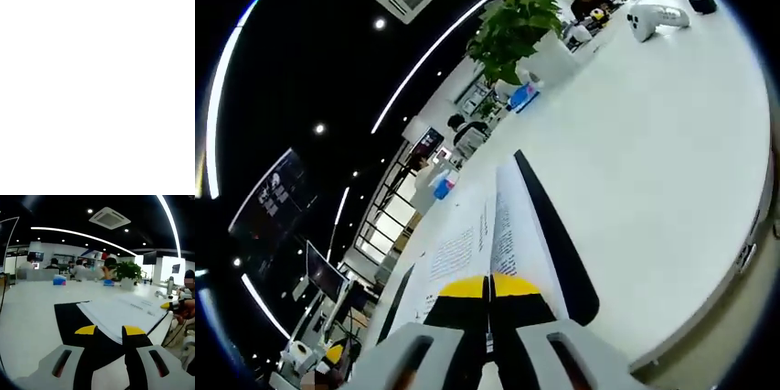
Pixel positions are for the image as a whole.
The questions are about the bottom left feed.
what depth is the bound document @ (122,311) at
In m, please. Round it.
approx. 0.33 metres

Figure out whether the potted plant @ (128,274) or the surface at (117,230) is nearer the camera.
the potted plant @ (128,274)

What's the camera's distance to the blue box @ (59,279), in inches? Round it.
approx. 30 inches

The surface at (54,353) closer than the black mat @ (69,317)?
yes

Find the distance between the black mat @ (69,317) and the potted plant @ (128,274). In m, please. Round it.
approx. 0.72 metres

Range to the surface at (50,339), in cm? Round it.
approx. 16 centimetres

